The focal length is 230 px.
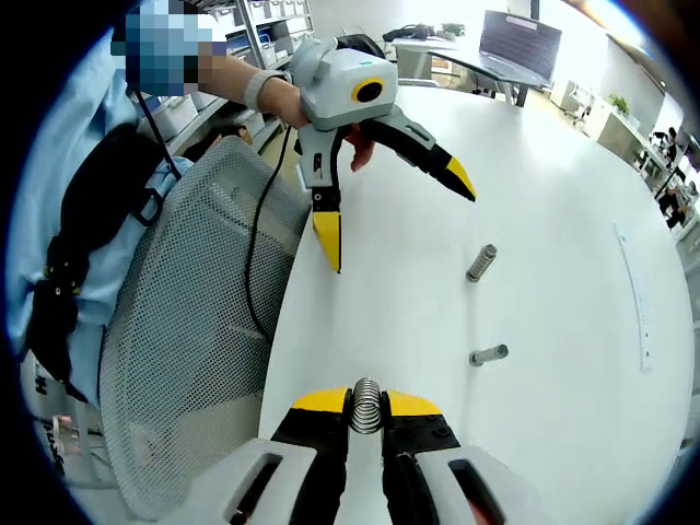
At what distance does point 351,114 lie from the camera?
0.521 feet

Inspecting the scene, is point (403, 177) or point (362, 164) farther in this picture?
point (403, 177)

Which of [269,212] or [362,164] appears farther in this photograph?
[269,212]

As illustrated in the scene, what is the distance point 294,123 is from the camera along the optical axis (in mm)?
179

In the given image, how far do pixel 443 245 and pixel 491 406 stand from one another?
187 millimetres

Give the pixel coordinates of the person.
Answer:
[106, 260]

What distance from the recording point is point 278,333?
0.770 feet

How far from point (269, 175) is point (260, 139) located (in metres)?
1.787

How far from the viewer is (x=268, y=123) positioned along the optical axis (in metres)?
1.586

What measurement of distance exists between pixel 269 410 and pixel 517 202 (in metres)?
0.420

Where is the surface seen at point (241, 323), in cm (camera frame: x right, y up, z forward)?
(-14.1, -5.2, 24.7)

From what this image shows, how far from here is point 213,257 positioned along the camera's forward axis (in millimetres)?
221

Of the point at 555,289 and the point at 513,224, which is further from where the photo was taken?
the point at 513,224

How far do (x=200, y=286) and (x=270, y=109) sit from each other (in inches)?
7.98

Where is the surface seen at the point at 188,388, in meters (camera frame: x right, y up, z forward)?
(-0.186, -0.119, 0.180)

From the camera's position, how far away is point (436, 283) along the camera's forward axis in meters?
0.239

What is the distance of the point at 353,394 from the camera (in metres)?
0.108

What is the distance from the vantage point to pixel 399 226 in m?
0.274
